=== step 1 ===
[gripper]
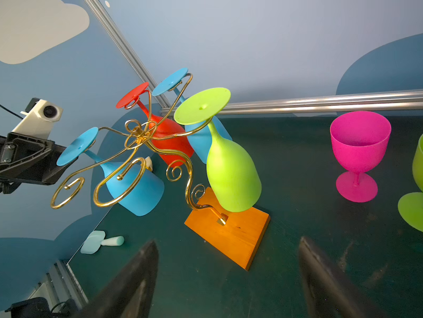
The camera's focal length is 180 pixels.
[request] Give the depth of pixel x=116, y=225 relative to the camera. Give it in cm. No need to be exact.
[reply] 70 cm.
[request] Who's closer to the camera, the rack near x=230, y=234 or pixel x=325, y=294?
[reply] Pixel x=325, y=294.
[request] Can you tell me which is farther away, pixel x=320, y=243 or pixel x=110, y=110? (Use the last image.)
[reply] Pixel x=110, y=110.
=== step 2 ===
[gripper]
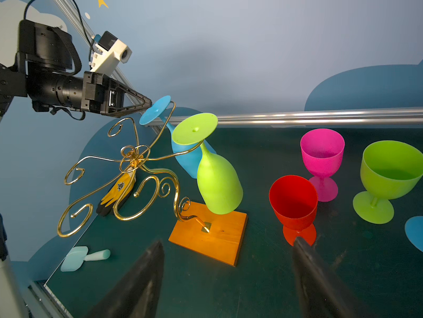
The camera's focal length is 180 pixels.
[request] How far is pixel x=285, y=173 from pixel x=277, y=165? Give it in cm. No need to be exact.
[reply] 4 cm.
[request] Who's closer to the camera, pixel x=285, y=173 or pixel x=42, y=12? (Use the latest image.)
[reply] Pixel x=285, y=173.
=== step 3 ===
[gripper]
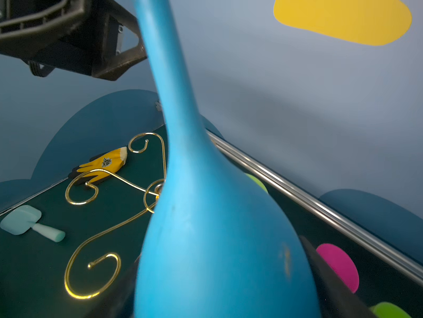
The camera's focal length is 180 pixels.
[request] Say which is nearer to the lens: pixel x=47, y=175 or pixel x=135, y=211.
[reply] Pixel x=135, y=211.
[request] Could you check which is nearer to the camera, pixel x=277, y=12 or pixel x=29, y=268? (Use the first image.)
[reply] Pixel x=277, y=12.
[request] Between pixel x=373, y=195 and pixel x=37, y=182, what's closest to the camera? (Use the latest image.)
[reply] Pixel x=373, y=195.
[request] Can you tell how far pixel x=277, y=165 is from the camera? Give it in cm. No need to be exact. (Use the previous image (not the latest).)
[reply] 57 cm.
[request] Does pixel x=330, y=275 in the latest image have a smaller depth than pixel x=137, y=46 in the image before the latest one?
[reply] Yep.
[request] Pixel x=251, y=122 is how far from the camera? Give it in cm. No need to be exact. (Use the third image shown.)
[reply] 62 cm.
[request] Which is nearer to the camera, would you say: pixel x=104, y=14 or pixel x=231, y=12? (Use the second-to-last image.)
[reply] Pixel x=231, y=12.
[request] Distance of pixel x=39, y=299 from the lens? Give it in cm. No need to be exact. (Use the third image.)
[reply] 47 cm.
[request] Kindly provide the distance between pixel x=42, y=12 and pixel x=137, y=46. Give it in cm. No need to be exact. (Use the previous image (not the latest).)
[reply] 32 cm.
